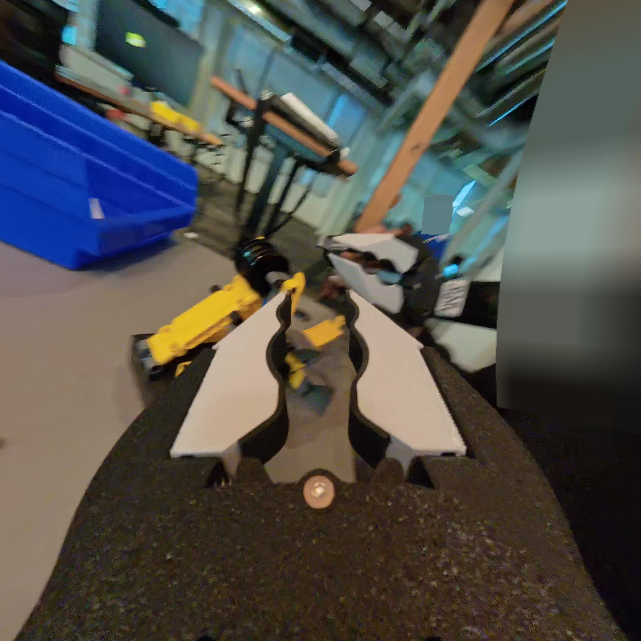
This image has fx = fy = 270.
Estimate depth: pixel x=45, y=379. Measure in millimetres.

That's 156mm.

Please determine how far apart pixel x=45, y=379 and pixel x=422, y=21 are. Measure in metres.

It's about 4.282m.

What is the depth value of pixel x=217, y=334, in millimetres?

About 207mm from the camera.

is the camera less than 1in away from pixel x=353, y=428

Nope.

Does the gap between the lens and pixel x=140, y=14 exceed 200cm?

Yep.

